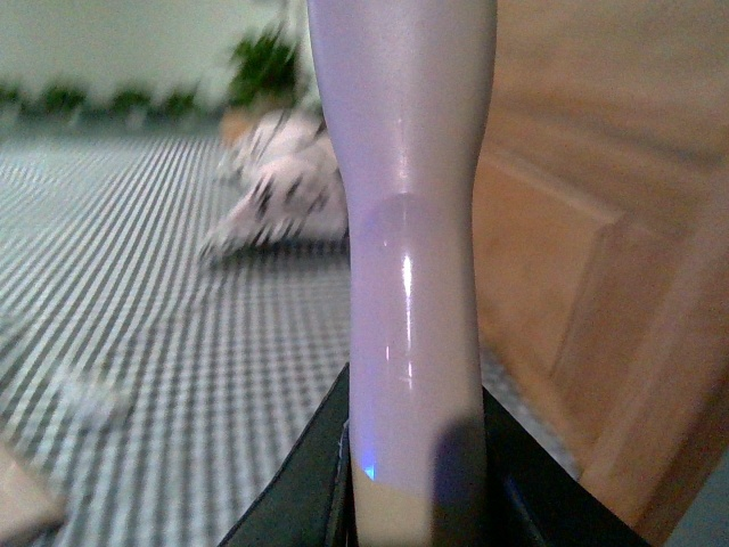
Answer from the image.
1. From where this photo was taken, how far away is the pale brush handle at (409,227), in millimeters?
About 79 millimeters.
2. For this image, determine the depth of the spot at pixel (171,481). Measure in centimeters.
About 39.2 centimeters.
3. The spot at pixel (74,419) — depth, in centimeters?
About 44.3 centimeters.
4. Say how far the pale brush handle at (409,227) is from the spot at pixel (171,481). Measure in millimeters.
About 405 millimeters.
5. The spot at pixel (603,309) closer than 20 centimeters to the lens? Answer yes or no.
No.
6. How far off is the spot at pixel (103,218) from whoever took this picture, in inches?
About 35.1 inches.
